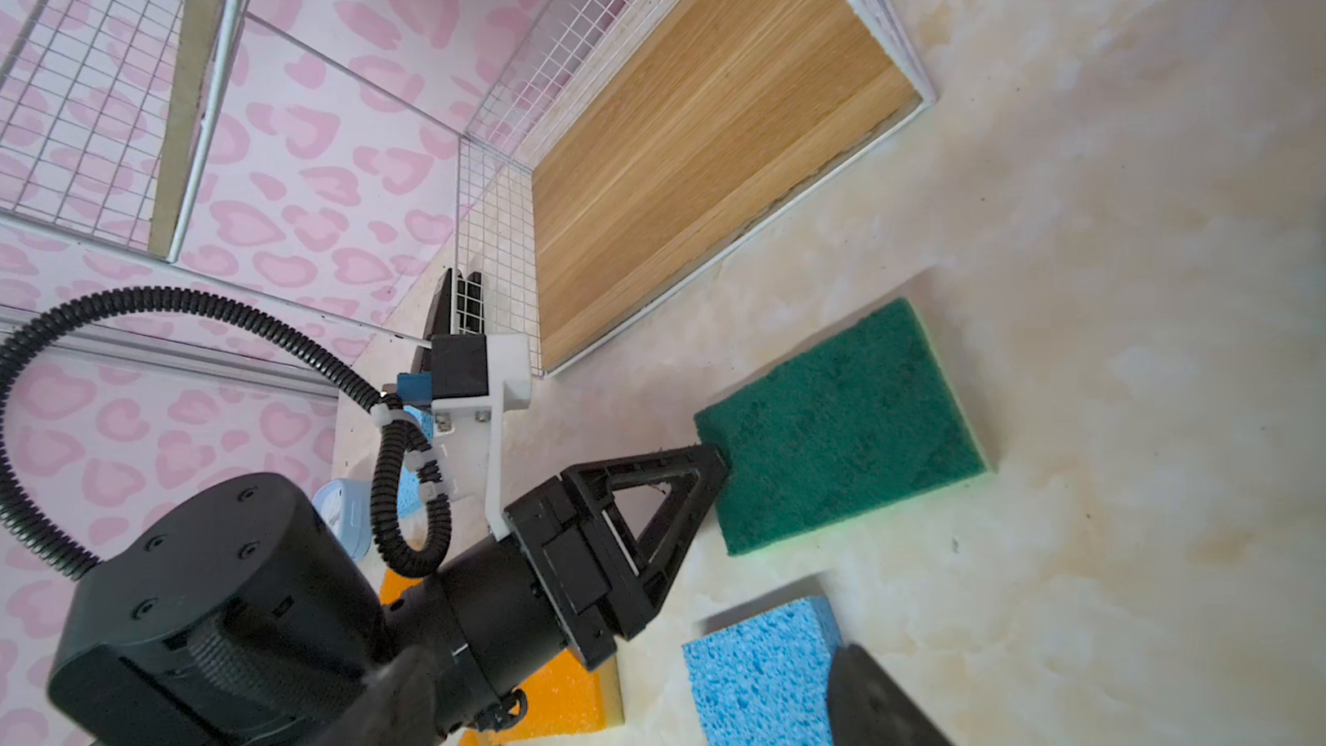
Find the distance between the green sponge at (841, 435) and the camera. Answer: approximately 22.7 cm
How long would the green sponge at (841, 435) be if I held it up to a ruler? Answer: approximately 10.3 cm
How far should the jaws open to grab the green sponge at (841, 435)? Answer: approximately 6.8 cm
